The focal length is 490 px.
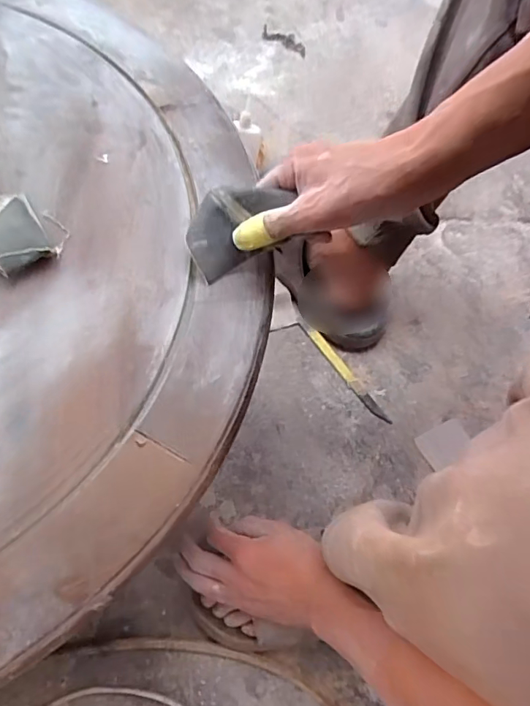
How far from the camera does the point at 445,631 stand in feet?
0.521

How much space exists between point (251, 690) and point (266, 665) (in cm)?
2.9

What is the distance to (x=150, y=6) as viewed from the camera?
1.029 m

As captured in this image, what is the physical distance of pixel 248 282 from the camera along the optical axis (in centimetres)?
42.3

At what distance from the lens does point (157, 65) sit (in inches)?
21.46

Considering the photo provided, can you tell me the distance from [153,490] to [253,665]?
0.281 metres

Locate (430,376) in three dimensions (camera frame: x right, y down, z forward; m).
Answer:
(0.216, 0.039, 0.689)

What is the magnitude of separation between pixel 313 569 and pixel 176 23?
103.4 cm

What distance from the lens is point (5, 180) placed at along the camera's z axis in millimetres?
442

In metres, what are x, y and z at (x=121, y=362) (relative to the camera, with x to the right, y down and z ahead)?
(-0.113, 0.009, 0.370)

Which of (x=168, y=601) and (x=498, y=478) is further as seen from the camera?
(x=168, y=601)

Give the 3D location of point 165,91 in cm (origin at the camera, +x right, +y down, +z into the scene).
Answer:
(-10.6, -26.0, 52.7)

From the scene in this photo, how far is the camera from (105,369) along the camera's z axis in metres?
0.364

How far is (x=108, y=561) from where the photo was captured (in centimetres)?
29.6

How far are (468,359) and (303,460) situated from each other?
28.3 cm

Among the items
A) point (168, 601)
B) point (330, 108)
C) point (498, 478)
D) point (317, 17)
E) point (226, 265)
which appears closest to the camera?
point (498, 478)

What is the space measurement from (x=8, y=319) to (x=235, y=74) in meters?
0.754

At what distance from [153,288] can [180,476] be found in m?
0.162

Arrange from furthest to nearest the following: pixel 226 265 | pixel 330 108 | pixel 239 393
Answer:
pixel 330 108
pixel 226 265
pixel 239 393

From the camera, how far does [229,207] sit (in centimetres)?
40.6

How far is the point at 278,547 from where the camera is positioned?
44.0 centimetres

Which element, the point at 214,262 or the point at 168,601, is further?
the point at 168,601

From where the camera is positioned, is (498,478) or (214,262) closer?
(498,478)
